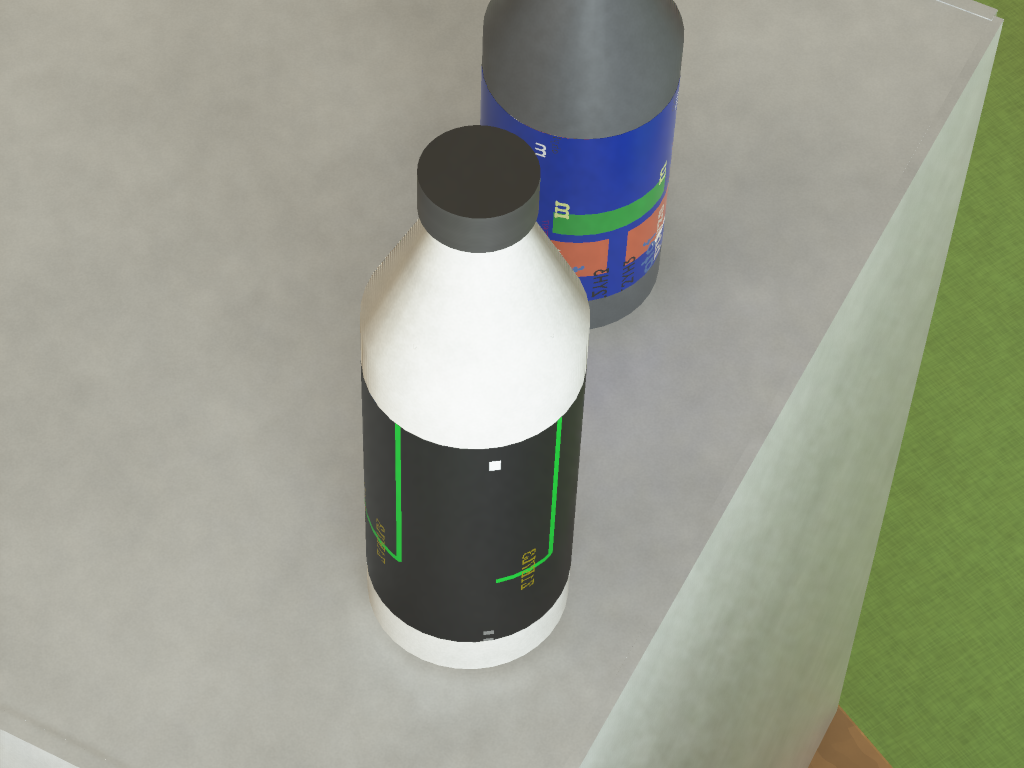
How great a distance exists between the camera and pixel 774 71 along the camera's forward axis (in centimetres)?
94.2

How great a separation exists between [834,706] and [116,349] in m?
0.566

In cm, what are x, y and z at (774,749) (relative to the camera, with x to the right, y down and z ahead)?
(11.2, 15.6, 117.7)

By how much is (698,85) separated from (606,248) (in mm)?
118

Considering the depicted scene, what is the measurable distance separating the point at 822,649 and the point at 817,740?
0.446ft

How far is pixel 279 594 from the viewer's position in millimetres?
811

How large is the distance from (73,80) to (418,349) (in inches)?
11.26

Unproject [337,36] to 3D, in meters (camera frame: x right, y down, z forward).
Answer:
(-0.060, -0.119, 0.947)

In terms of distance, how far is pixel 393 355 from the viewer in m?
0.697

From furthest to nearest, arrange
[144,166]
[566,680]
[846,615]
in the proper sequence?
1. [846,615]
2. [144,166]
3. [566,680]

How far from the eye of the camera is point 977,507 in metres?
2.509

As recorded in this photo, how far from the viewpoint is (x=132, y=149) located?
914 millimetres

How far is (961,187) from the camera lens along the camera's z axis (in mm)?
1028

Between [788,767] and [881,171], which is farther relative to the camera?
[788,767]

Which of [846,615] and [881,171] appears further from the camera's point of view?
[846,615]

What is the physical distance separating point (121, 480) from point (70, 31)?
0.189 meters

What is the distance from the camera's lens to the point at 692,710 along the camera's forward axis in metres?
0.928

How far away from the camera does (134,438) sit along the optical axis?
84.4 cm

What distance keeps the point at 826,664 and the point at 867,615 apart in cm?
122.2

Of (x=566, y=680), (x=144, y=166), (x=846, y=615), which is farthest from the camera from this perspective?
(x=846, y=615)

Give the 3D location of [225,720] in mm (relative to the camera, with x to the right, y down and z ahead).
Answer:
(-82, 96, 786)

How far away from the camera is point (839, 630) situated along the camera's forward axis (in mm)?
1224
